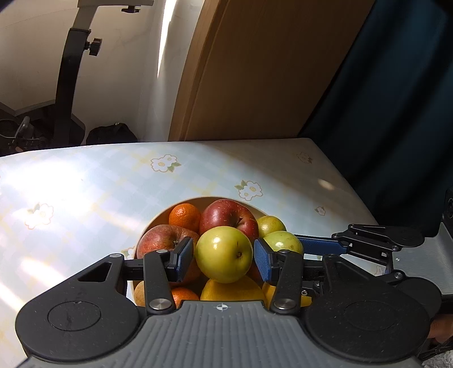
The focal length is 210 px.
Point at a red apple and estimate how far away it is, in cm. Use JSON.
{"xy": [222, 212], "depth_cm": 19.2}
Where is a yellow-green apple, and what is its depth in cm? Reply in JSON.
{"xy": [224, 252], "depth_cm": 13.2}
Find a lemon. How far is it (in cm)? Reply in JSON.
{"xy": [244, 289], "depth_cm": 15.7}
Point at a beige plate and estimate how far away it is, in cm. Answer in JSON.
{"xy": [200, 202], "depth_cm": 23.5}
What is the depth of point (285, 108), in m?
0.41
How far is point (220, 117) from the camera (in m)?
0.37
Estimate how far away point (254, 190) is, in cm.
31.3
